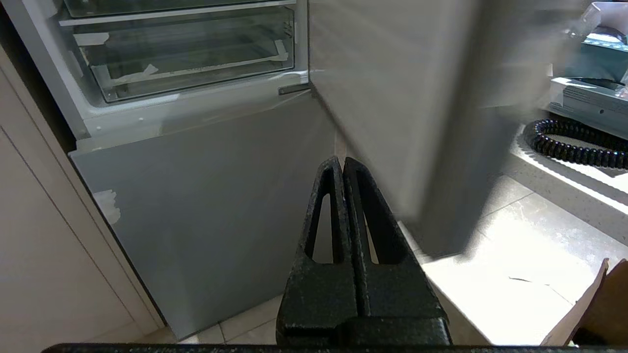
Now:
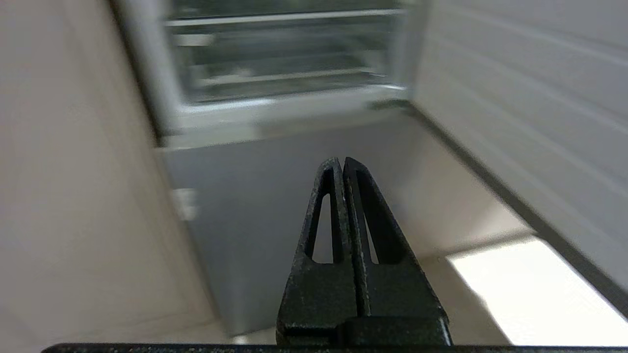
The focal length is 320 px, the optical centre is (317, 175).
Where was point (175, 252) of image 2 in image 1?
[108, 261]
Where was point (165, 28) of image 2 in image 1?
[59, 28]
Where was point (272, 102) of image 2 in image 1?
[184, 96]
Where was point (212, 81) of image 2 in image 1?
[120, 80]
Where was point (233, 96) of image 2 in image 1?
[145, 94]
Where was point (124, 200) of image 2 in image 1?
[41, 213]
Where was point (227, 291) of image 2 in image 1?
[171, 291]
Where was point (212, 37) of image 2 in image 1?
[112, 35]
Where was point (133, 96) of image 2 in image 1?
[33, 101]
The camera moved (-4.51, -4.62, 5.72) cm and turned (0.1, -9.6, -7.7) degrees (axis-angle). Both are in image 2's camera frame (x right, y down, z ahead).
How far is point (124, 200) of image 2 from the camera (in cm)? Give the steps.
Match in image 1: (41, 213)
Lens distortion: small
Corrected for the turn = (41, 213) rotated by (-0.1, 9.6, 7.7) degrees = (121, 179)
Parallax in y = 179 − 200 = -21 px
Pixels from centre = 179 − 175 = 4 px
Depth = (focal length × move down − pixels from centre × move ahead) / parallax = (320 × (-4.62) − 4 × 5.72) / (-21) = (-1478.4 − 22.88) / (-21) = -1501.28 / (-21) = 71.5 cm
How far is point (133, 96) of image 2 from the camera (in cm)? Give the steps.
Match in image 1: (33, 101)
Lens distortion: small
Corrected for the turn = (33, 101) rotated by (-0.1, 9.6, 7.7) degrees = (127, 80)
Parallax in y = 80 − 96 = -16 px
Pixels from centre = 80 − 175 = -95 px
Depth = (focal length × move down − pixels from centre × move ahead) / parallax = (320 × (-4.62) − (-95) × 5.72) / (-16) = (-1478.4 − (-543.4)) / (-16) = -935 / (-16) = 58.4 cm
